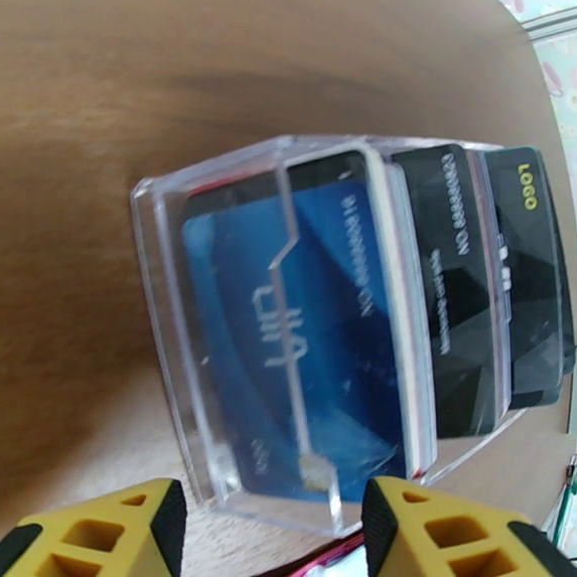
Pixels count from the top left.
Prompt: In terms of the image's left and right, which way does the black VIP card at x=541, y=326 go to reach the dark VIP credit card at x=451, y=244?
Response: left

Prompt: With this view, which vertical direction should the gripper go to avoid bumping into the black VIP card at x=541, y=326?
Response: down

